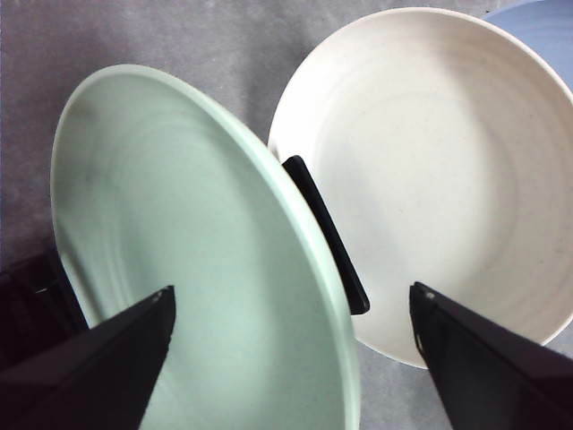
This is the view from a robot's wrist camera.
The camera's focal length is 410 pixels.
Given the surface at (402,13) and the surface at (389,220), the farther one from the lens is the surface at (389,220).
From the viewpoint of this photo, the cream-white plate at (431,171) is 230 mm away.
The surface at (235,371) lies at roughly 175 mm from the camera.
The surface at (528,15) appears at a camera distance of 293 mm.
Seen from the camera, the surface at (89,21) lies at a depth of 302 mm.
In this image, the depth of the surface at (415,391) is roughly 322 mm.
